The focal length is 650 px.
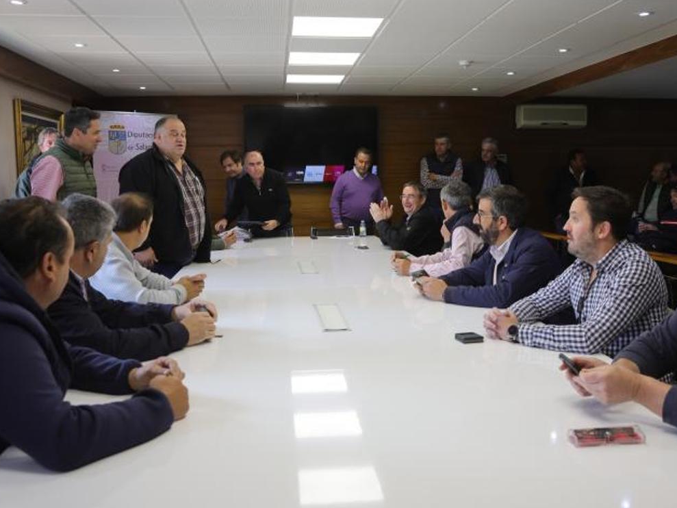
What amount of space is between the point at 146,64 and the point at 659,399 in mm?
5920

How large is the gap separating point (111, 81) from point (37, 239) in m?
6.56

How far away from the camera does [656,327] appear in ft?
5.72

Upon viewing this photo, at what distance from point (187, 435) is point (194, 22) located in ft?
13.1

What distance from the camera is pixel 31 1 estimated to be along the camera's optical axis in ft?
13.4

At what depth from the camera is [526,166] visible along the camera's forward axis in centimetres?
913

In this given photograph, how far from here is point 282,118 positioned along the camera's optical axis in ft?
28.1

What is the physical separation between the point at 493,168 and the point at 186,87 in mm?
4010

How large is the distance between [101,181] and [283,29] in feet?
11.4

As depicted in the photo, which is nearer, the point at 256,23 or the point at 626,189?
the point at 256,23

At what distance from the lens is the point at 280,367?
5.82 ft

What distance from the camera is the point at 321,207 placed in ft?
29.3

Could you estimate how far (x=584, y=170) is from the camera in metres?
8.92

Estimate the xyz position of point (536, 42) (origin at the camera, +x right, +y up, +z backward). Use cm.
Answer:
(165, 176, -546)

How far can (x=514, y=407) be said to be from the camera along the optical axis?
1477 millimetres

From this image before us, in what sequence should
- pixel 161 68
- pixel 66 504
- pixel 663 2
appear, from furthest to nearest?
pixel 161 68, pixel 663 2, pixel 66 504

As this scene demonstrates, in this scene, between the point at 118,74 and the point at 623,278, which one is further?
the point at 118,74

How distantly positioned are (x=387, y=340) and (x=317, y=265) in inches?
68.8

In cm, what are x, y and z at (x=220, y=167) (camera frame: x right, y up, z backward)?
(-158, 116, -865)

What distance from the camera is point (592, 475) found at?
3.76 ft

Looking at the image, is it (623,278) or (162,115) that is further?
(162,115)

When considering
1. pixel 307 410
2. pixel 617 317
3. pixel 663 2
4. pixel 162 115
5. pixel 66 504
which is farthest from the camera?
pixel 162 115

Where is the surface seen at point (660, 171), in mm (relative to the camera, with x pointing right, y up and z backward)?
(4247, 1089, -8648)
